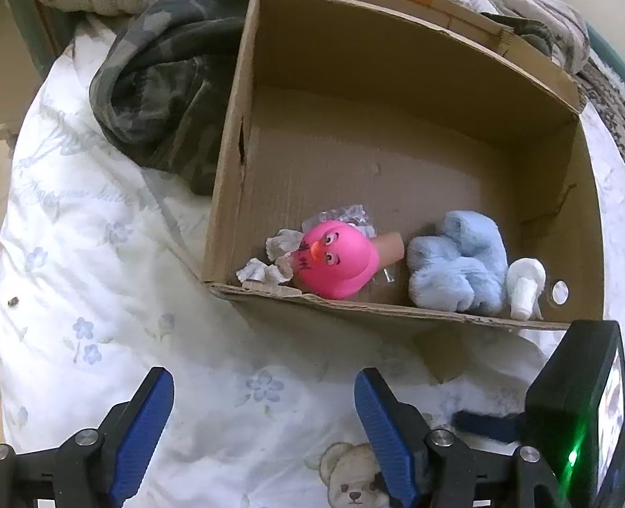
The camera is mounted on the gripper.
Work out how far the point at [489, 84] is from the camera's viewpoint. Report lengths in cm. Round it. 21 centimeters
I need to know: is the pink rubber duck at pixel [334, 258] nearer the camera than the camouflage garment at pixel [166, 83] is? yes
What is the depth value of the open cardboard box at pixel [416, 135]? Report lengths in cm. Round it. 27 centimeters
